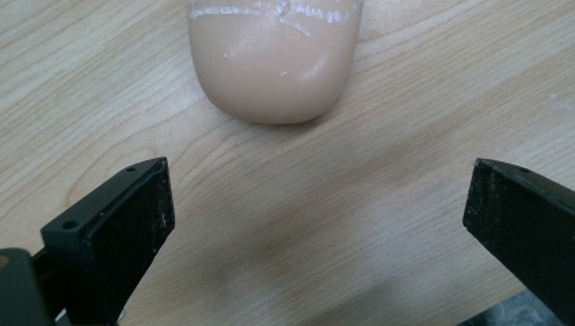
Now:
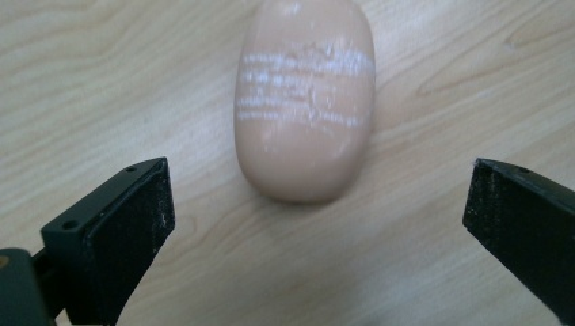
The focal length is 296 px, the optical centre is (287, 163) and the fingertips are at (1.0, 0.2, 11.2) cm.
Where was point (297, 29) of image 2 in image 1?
out of view
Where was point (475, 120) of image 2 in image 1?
[492, 22]
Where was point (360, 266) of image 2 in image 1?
[345, 201]
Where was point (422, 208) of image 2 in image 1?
[420, 132]
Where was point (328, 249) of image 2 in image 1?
[310, 180]
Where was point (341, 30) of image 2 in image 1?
out of view
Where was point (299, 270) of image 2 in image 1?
[277, 204]
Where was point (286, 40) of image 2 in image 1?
out of view
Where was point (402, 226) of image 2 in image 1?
[394, 153]
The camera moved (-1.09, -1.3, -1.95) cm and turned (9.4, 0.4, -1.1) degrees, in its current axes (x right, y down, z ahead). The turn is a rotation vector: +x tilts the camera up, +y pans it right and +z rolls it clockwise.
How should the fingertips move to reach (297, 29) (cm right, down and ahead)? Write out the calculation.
Same point in image 1: out of view, so can't triangulate
Depth by eye: about 11.7 cm
Right of the camera = (x - centre x) * depth / focal length = (297 - 287) * 11.7 / 296 = 0.4 cm
Down from the camera = (y - centre y) * depth / focal length = (29 - 163) * 11.7 / 296 = -5.3 cm
Offset = (right, down, depth) - fingertips = (0.4, -5.3, 11.7) - (1.0, 0.2, 11.2) = (-0.6, -5.5, 0.5) cm
If I closed now, would that point be between the fingertips? no
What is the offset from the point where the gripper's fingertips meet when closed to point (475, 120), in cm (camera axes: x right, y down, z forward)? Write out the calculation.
Same point in image 1: (492, 22)
Lens distortion: small
Without the rotation = (492, 22) rotated by (-9.4, -0.4, 1.1) degrees = (479, 82)
Parallax in y = 82 - 120 = -38 px
Pixels from centre = 82 - 163 = -81 px
Depth = (focal length * move down - pixels from centre * move ahead) / parallax = (296 * (-1.3) - (-81) * (-1.95)) / (-38) = (-384.8 - 157.95) / (-38) = -542.75 / (-38) = 14.3 cm
Right of the camera = (x - centre x) * depth / focal length = (475 - 287) * 14.3 / 296 = 9.1 cm
Down from the camera = (y - centre y) * depth / focal length = (120 - 163) * 14.3 / 296 = -2.1 cm
Offset = (right, down, depth) - fingertips = (9.1, -2.1, 14.3) - (1.0, 0.2, 11.2) = (8.1, -2.3, 3.1) cm
If I closed now, would that point be between the fingertips? no
